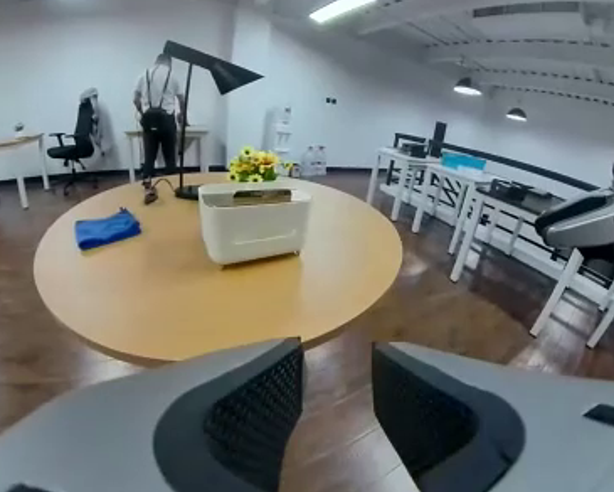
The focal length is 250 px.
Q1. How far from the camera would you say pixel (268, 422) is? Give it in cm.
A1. Pixel (268, 422) sits about 9.1 cm away.

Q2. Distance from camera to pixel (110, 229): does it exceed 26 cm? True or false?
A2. true

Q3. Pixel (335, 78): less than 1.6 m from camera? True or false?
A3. false

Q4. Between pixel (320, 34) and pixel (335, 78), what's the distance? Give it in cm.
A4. roughly 79.6 cm

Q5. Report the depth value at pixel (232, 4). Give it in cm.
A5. It's 266.1 cm away.

